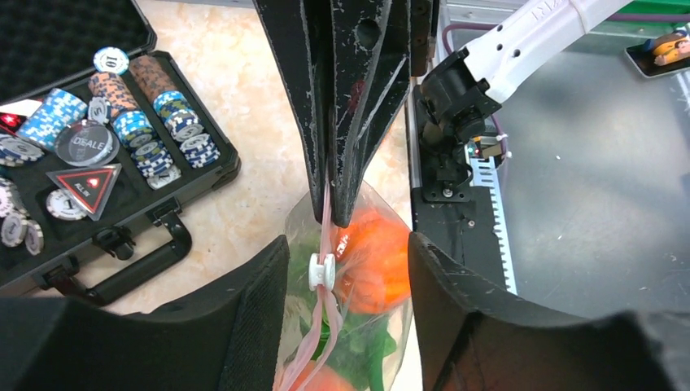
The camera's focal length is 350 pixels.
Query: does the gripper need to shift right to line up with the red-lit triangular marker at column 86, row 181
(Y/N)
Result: N
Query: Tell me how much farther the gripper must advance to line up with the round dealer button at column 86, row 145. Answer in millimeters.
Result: 222 millimeters
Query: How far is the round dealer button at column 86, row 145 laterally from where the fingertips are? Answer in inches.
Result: Left 12.1 inches
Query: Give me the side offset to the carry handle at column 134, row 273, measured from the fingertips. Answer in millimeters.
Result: Left 248 millimeters
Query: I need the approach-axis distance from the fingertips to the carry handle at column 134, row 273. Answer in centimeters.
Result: 10.8 centimeters
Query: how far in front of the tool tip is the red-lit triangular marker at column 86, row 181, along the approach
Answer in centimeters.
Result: 18.7 centimeters
